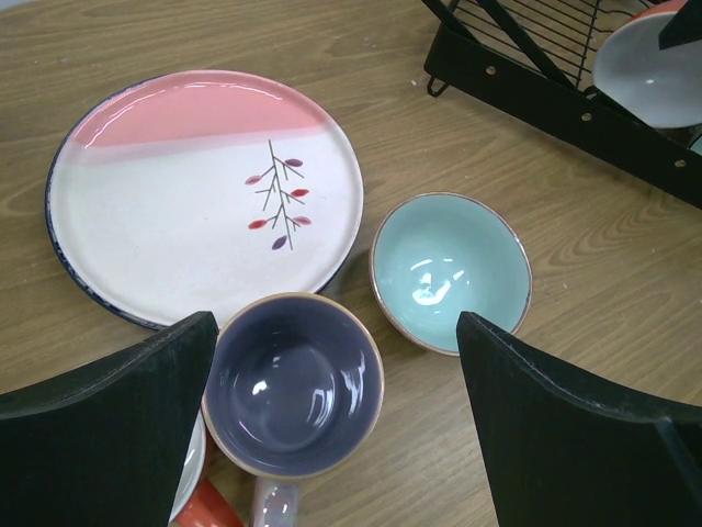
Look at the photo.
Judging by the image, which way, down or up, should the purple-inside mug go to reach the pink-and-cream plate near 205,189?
up

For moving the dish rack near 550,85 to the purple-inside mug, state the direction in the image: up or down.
down

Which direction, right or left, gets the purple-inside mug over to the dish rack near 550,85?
right

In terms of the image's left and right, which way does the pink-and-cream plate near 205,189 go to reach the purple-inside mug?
right

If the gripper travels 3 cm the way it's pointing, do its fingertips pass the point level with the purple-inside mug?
nope

